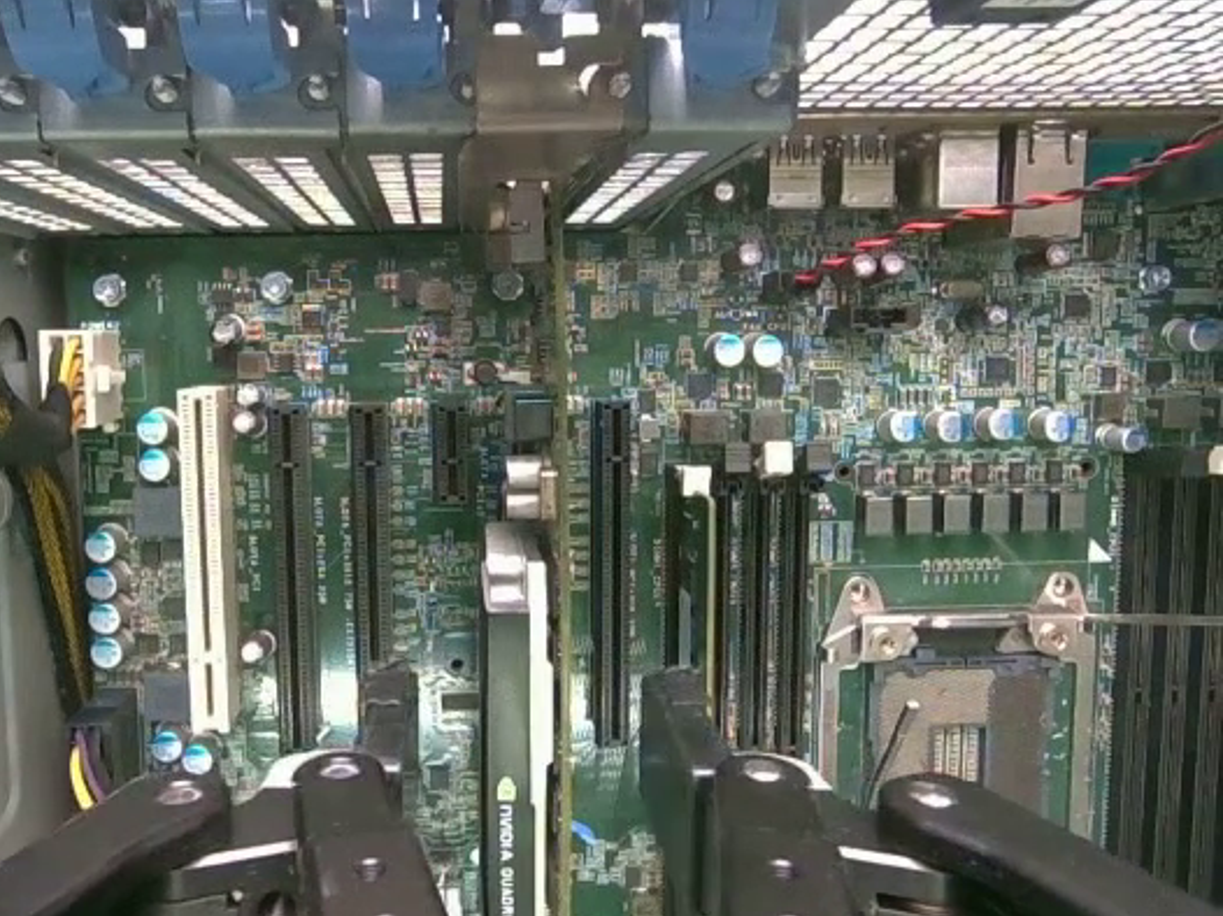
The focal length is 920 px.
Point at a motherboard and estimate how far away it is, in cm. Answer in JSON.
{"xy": [833, 491], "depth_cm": 24.1}
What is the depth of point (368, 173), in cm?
15.4
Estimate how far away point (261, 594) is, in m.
0.239
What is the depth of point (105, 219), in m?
0.204
